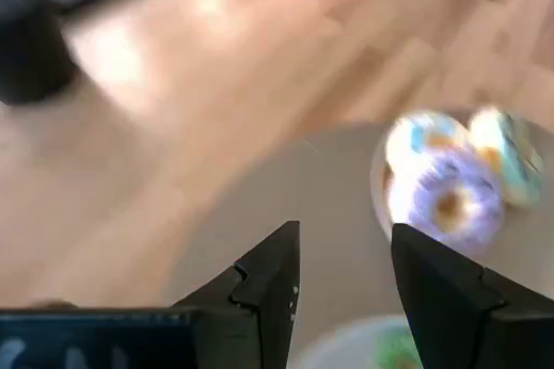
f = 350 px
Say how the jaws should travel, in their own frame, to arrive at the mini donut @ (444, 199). 7.9 cm to the right, 4.4 cm down, 13.5 cm forward.
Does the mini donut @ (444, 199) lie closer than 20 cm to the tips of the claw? Yes.
